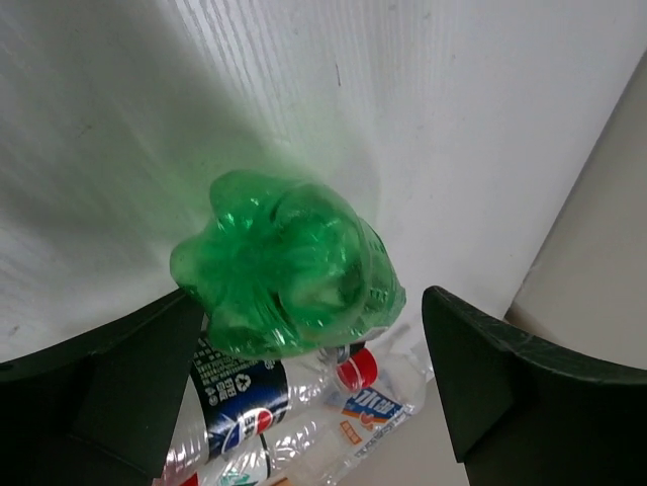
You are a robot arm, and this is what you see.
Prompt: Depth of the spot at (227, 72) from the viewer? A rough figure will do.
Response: 12 centimetres

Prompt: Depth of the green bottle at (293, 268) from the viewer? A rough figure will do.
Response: 11 centimetres

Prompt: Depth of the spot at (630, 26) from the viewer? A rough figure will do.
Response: 26 centimetres

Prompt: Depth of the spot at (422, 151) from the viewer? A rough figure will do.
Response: 21 centimetres

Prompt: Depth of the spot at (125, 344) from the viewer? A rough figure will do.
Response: 9 centimetres

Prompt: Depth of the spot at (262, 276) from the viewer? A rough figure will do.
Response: 11 centimetres

